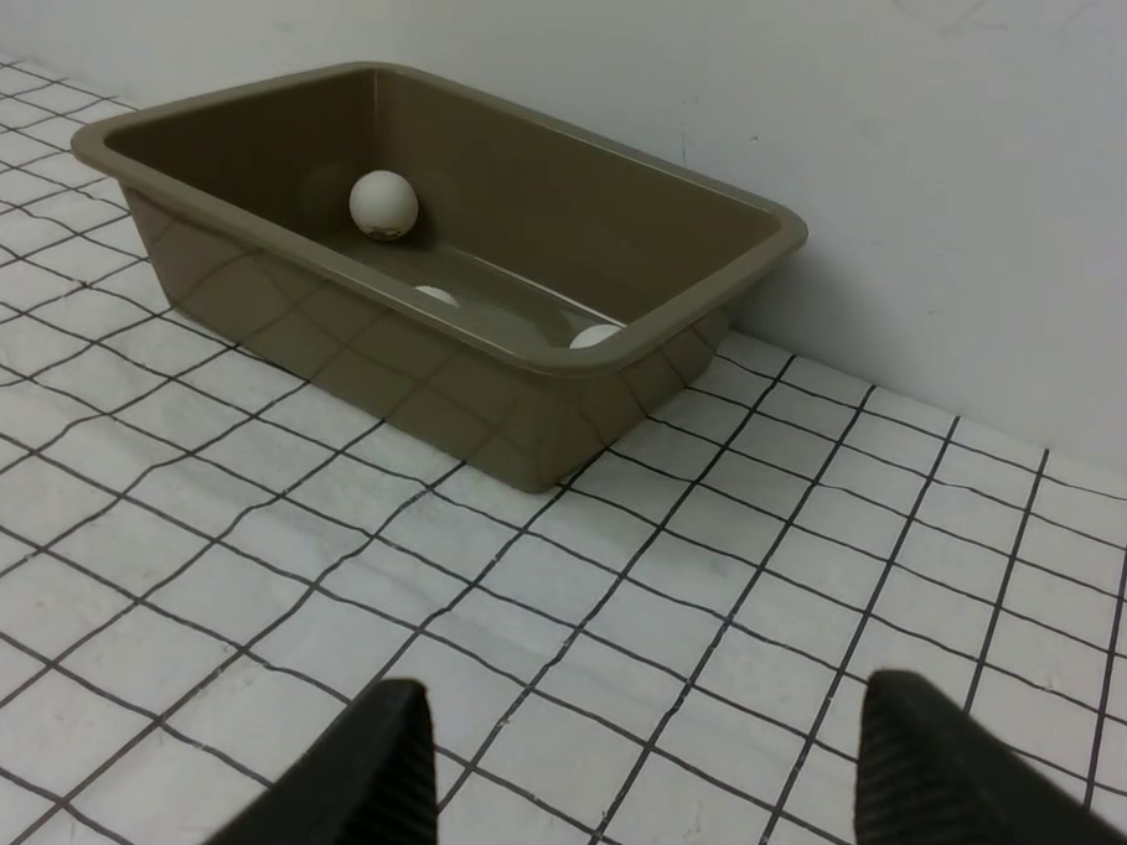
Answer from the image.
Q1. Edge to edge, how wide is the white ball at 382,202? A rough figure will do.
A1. For the white ball at 382,202, the width is 4 centimetres.

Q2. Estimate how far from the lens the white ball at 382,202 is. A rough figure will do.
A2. In this image, the depth of the white ball at 382,202 is roughly 66 centimetres.

